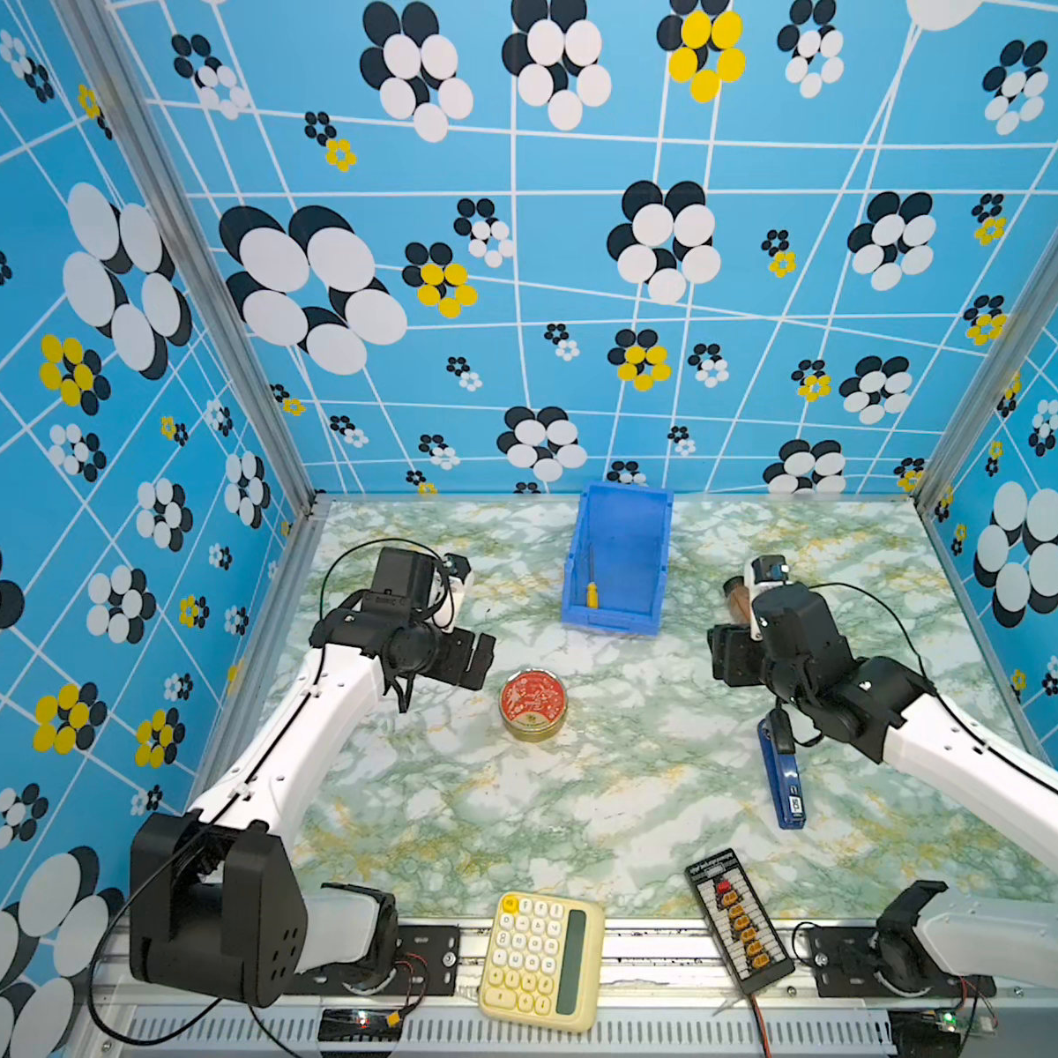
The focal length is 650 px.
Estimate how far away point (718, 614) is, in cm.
105.9
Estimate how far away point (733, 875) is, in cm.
79.6
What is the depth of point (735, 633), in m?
0.719
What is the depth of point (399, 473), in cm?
122.9
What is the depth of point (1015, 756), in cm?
48.8
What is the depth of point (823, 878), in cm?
80.7
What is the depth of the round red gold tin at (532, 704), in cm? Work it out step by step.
Real size ~ 10.2 cm
Edges: (507, 730), (558, 679)
Size in pixels = sqrt((558 - 507)**2 + (730 - 679)**2) = 72 px
Depth = focal length * real size / size in pixels = 650 * 10.2 / 72 = 92.1 cm
